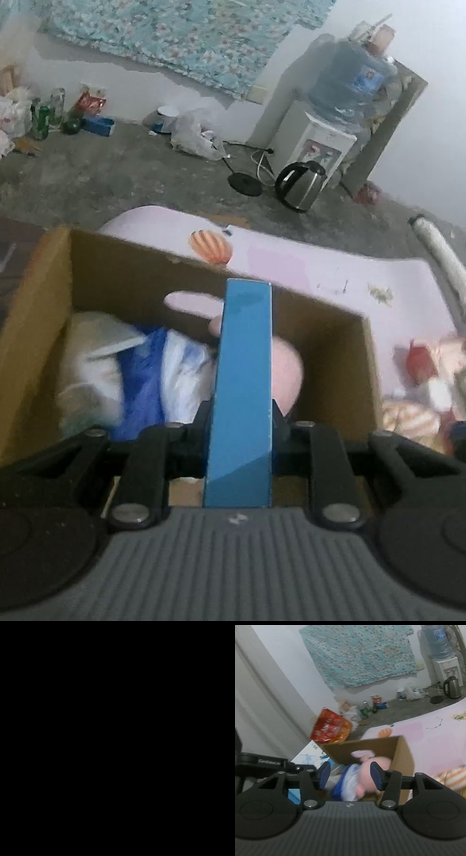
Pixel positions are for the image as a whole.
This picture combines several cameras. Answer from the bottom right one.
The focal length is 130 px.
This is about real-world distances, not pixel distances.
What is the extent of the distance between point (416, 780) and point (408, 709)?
1411 mm

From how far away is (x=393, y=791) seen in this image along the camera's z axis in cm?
6.9

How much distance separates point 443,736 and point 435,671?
143.3 centimetres

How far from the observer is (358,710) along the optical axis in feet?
5.871

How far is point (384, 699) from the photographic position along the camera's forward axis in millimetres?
1652

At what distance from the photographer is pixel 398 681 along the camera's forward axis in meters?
1.478

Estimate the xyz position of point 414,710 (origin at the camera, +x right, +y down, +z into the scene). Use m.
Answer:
(0.673, -0.312, 1.252)

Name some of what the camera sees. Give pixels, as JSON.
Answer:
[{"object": "blue-and-white carton", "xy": [310, 755]}, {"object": "box", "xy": [403, 753]}, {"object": "pig", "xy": [367, 774]}]

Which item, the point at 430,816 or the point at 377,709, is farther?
the point at 377,709

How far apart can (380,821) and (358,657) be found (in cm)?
163.5

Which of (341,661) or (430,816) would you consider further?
(341,661)

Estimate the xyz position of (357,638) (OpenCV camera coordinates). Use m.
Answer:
(0.082, -1.165, 1.179)

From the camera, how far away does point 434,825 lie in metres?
0.038

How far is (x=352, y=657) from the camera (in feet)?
4.391

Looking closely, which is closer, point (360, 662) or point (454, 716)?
point (454, 716)

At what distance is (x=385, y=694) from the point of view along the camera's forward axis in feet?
5.278

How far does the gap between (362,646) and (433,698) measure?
3.263 feet

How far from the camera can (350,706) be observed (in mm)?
1765
